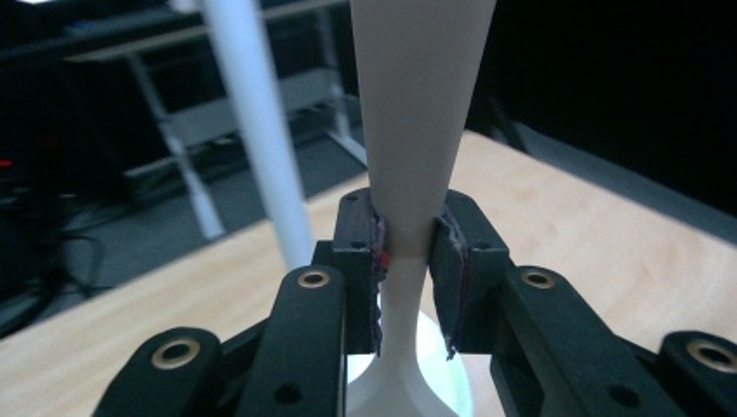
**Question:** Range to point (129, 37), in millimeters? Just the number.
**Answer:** 840

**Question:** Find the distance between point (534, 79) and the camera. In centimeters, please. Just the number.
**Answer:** 144.6

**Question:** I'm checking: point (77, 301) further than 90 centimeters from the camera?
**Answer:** yes

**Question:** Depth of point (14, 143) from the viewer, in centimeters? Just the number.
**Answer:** 150.6

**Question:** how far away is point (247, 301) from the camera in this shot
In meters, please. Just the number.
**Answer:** 0.417

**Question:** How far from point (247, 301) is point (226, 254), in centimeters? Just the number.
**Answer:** 9.4

